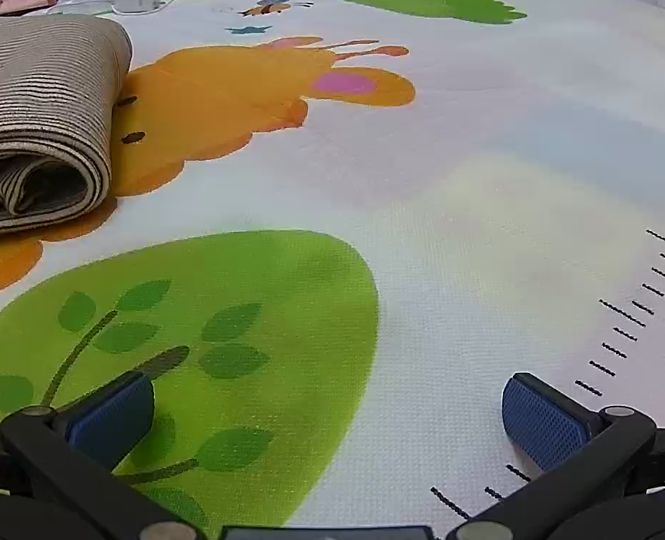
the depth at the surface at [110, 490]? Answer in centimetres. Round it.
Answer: 6cm
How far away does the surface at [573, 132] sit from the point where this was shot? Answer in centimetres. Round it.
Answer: 27cm
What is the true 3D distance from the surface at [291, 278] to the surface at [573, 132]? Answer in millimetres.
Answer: 185mm
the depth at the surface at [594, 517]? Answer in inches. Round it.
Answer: 2in
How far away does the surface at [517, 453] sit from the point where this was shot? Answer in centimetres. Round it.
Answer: 13cm
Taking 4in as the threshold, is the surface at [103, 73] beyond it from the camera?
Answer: yes
